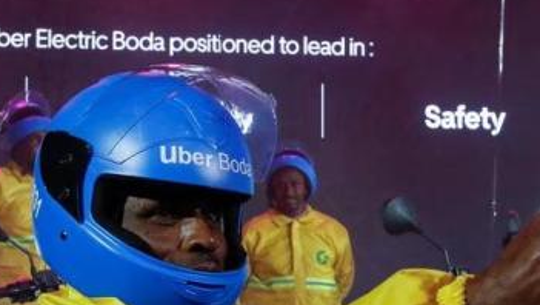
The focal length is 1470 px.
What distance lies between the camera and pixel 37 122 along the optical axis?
753 cm

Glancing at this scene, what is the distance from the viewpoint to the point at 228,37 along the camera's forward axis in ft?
27.2

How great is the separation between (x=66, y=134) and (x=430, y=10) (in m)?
6.71

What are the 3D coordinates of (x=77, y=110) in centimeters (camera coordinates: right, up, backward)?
(-25, 6, -194)

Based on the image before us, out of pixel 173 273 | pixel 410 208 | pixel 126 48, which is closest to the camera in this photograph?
pixel 173 273

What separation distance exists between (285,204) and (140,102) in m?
6.25

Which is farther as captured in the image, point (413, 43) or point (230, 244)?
point (413, 43)

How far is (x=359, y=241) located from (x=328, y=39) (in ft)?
3.83

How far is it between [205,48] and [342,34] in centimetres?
80

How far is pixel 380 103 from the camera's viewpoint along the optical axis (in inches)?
332

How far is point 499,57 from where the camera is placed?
27.9 feet

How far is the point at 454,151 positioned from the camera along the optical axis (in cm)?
845

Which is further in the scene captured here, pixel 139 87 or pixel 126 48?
pixel 126 48

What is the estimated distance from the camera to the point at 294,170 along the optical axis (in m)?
8.12

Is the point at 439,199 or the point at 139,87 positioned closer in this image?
the point at 139,87

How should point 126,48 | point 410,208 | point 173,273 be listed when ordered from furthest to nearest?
point 126,48
point 410,208
point 173,273

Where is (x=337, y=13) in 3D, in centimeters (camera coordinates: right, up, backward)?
(39, 79, -839)

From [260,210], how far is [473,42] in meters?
1.56

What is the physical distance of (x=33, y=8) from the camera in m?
8.09

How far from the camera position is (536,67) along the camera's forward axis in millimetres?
8562

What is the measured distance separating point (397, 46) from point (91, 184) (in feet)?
21.9

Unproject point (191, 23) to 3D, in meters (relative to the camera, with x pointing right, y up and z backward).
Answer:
(-0.44, 0.72, -8.26)

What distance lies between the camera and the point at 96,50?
8.11 metres
